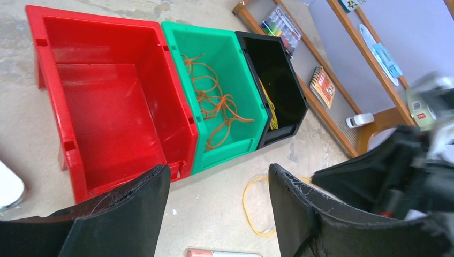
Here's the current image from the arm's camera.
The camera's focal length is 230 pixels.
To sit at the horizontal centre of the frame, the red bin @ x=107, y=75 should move right.
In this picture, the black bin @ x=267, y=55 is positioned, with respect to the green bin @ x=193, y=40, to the right.
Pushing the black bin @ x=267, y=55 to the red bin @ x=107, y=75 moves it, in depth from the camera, closer
